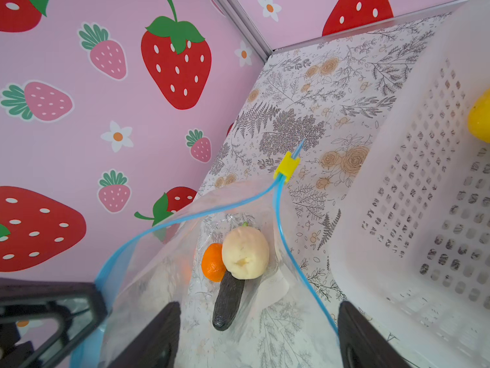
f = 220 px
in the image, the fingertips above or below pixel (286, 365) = above
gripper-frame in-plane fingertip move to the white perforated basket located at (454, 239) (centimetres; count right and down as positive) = (19.4, 5.0)
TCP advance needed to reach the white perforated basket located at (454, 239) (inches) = 4.2
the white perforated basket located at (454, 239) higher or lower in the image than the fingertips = higher
